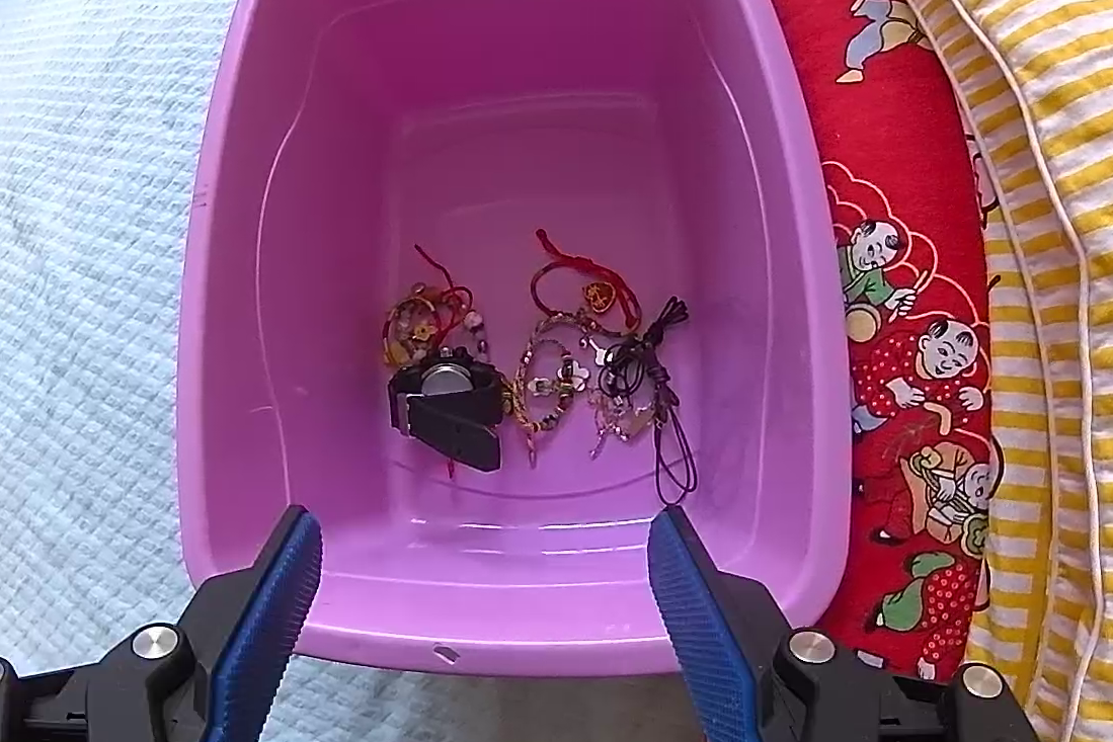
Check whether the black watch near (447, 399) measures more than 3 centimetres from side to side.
yes
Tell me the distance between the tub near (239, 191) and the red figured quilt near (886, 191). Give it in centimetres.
27.2
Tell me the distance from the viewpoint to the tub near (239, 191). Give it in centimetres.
26.3
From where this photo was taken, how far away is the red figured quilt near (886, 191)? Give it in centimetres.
18.6
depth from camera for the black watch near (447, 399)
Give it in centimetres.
34.3
